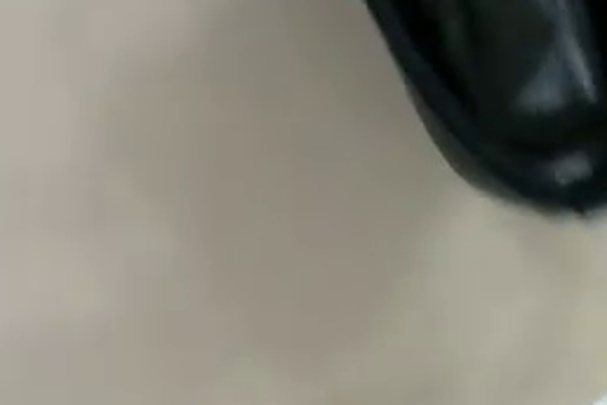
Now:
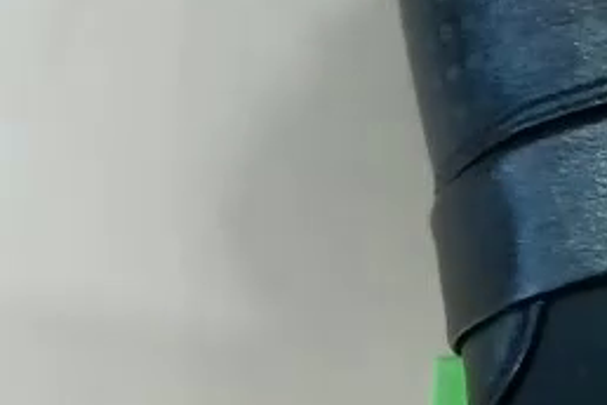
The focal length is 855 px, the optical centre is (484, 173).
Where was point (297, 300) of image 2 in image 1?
[204, 148]
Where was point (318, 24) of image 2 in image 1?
out of view
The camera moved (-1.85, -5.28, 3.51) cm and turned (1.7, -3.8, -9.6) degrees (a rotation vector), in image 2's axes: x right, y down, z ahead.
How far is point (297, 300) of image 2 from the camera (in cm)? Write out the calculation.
In image 1: (204, 148)
Lens distortion: too large to triangulate
Depth ≈ 25.3 cm
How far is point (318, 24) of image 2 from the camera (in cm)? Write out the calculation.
In image 1: out of view, so can't triangulate
Depth ≈ 22.7 cm
